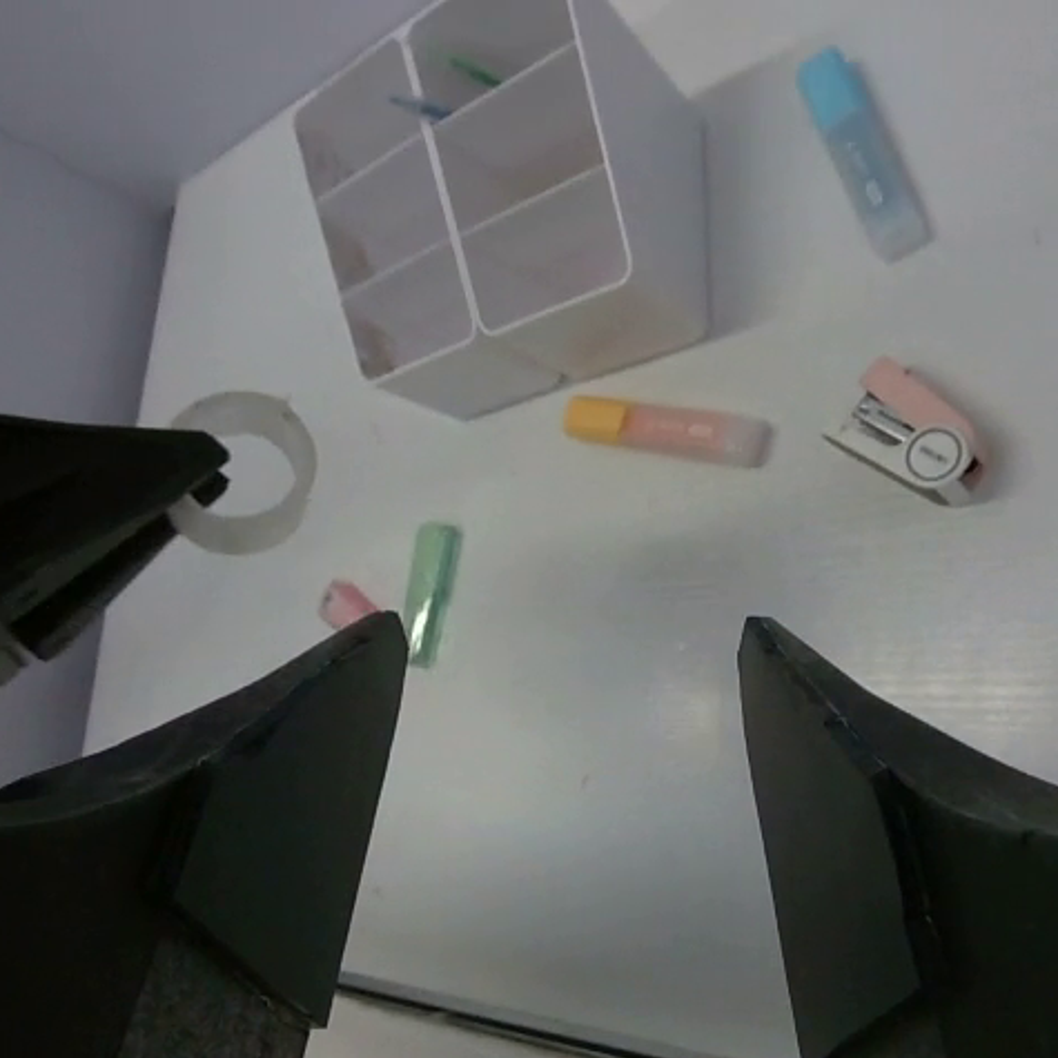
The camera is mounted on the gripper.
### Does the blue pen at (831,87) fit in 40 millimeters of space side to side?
yes

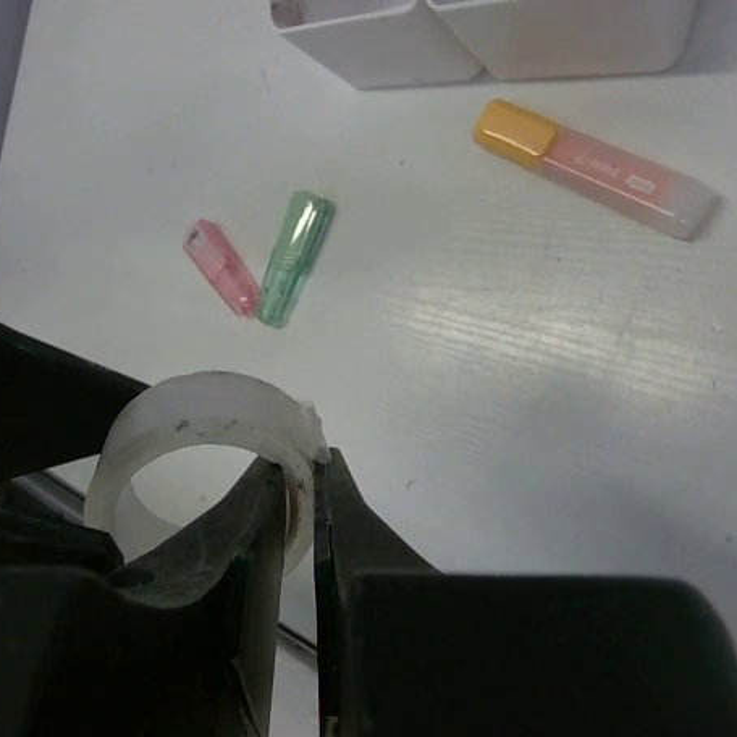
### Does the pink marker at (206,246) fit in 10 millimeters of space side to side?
no

